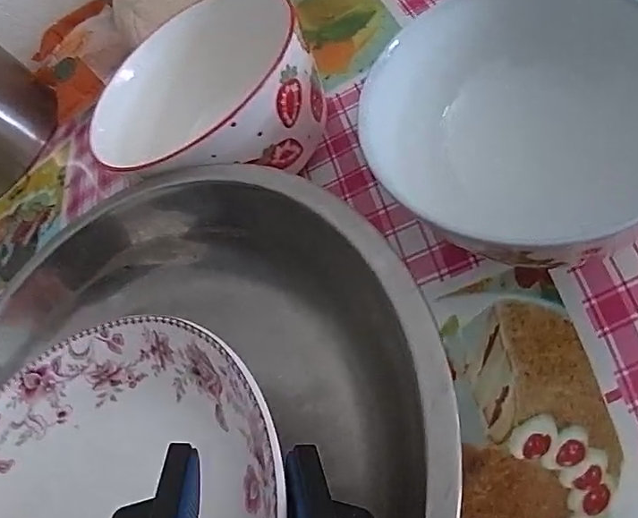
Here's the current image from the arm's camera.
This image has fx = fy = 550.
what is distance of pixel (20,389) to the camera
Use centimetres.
The camera is 18.3 cm from pixel (20,389).
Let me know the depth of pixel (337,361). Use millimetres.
I'd say 168 mm.
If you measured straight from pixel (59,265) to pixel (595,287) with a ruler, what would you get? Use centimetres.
Approximately 21.5 cm.
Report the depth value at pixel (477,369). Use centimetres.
17.7 cm or so.
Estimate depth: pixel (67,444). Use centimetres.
Roughly 18.1 cm.
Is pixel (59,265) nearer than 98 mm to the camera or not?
nope
